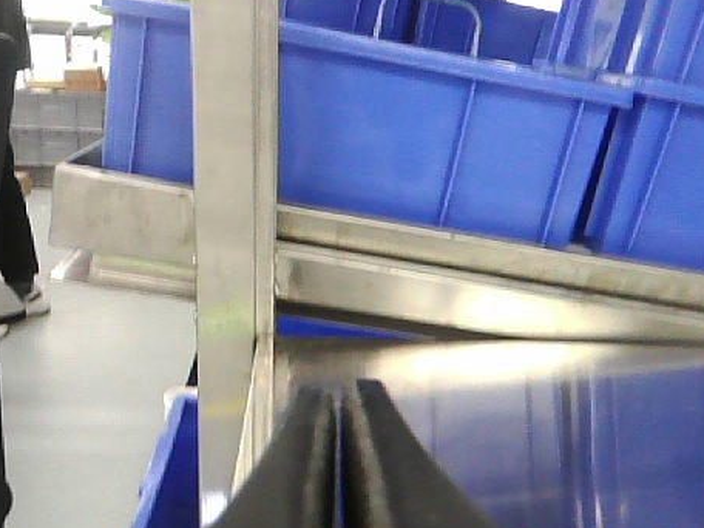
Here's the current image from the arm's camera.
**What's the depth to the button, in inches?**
not visible

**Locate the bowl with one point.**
can't see any bowl

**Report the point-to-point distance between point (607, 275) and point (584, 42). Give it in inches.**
12.6 inches

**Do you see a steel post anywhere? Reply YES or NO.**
YES

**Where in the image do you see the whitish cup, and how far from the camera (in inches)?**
not visible

